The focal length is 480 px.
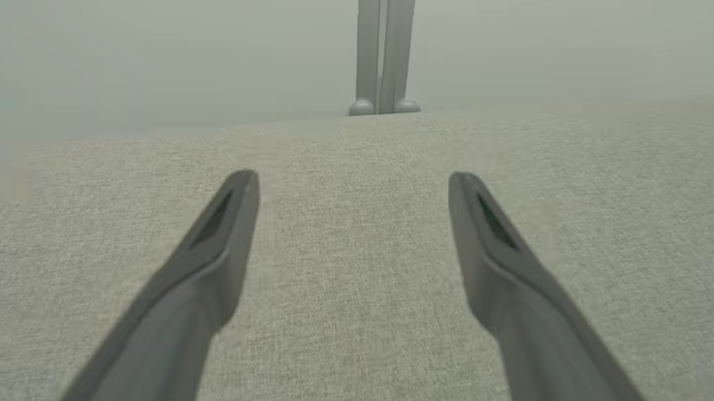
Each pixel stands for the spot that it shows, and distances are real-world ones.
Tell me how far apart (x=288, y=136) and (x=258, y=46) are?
0.321 m

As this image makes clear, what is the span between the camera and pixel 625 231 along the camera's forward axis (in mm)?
284

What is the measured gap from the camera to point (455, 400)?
0.199 meters

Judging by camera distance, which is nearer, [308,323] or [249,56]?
[308,323]

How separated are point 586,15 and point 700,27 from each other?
21.0 centimetres

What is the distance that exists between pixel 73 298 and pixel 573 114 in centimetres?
40.6

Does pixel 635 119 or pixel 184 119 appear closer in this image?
pixel 635 119

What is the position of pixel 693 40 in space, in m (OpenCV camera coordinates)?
(0.539, -0.257, 0.746)

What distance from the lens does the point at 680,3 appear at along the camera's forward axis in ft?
2.309

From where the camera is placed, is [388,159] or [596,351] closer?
[596,351]

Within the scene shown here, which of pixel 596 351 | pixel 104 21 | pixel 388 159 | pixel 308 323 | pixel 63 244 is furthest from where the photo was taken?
pixel 104 21

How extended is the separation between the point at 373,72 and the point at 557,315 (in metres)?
0.658

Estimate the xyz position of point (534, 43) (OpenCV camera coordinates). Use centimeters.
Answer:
(26.7, -23.8, 70.3)

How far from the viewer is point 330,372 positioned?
20.6 cm

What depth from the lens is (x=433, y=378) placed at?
0.206 metres

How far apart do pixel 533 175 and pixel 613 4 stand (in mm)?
519

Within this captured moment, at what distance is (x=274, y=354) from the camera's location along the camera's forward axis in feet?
0.693

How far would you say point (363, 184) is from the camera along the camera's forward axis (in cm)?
31.4

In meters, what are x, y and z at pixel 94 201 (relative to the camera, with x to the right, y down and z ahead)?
(-0.168, 0.001, 0.295)

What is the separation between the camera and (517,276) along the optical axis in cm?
8.0

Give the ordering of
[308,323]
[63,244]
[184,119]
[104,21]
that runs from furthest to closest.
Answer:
[184,119], [104,21], [63,244], [308,323]

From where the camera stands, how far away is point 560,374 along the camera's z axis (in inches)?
2.66

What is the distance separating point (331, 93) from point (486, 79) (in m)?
0.242
